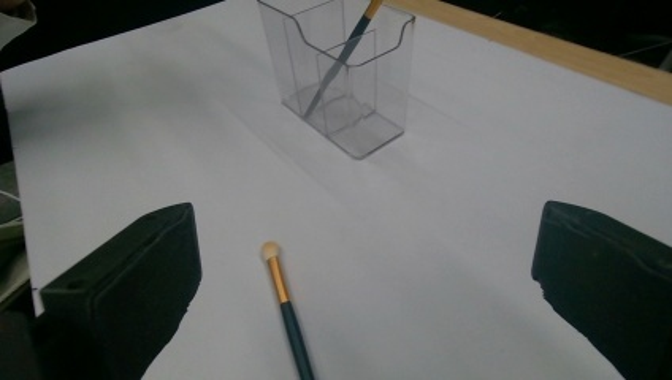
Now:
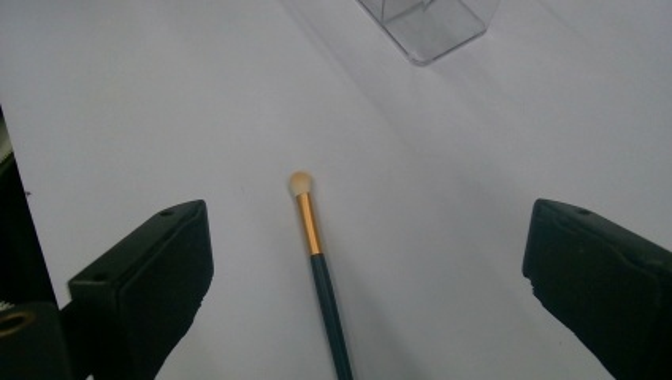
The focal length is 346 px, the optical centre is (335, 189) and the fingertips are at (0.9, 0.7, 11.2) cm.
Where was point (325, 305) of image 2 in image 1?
[294, 342]
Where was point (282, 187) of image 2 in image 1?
[255, 256]
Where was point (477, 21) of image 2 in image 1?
[397, 127]
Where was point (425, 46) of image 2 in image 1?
[360, 146]
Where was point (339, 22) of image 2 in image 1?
[297, 139]
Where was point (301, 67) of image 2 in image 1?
[268, 170]
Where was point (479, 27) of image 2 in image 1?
[398, 130]
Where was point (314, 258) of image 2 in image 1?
[283, 306]
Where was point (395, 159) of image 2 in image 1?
[346, 225]
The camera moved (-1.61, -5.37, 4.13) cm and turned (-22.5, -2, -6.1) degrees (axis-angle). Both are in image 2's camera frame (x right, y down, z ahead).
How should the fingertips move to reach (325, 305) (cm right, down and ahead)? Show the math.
In image 1: (294, 342)
Lens distortion: small
With the camera's turn undone = (294, 342) rotated by (22.5, 2, 6.1) degrees = (301, 193)
Parallax in y = 193 − 305 = -112 px
Pixels from centre = 193 − 189 = 4 px
Depth = (focal length × move down − pixels from centre × move ahead) / parallax = (346 × (-5.37) − 4 × 4.13) / (-112) = (-1858.02 − 16.52) / (-112) = -1874.54 / (-112) = 16.7 cm
Right of the camera = (x − centre x) × depth / focal length = (325 − 335) × 16.7 / 346 = -0.5 cm
Down from the camera = (y − centre y) × depth / focal length = (305 − 189) × 16.7 / 346 = 5.6 cm
From the fingertips = (right, down, depth) − fingertips = (-0.5, 5.6, 16.7) − (0.9, 0.7, 11.2) = (-1.4, 4.9, 5.5) cm
Would closing now pinch that exact spot? no
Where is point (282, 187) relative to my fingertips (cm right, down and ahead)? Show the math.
In image 1: (255, 256)
Lens distortion: small
With the camera's turn undone = (255, 256) rotated by (22.5, 2, 6.1) degrees = (268, 110)
Parallax in y = 110 − 187 = -77 px
Pixels from centre = 110 − 189 = -79 px
Depth = (focal length × move down − pixels from centre × move ahead) / parallax = (346 × (-5.37) − (-79) × 4.13) / (-77) = (-1858.02 − (-326.27)) / (-77) = -1531.75 / (-77) = 19.9 cm
Right of the camera = (x − centre x) × depth / focal length = (282 − 335) × 19.9 / 346 = -3.0 cm
Down from the camera = (y − centre y) × depth / focal length = (187 − 189) × 19.9 / 346 = -0.1 cm
From the fingertips = (right, down, depth) − fingertips = (-3.0, -0.1, 19.9) − (0.9, 0.7, 11.2) = (-3.9, -0.8, 8.7) cm
Would closing now pinch that exact spot? no
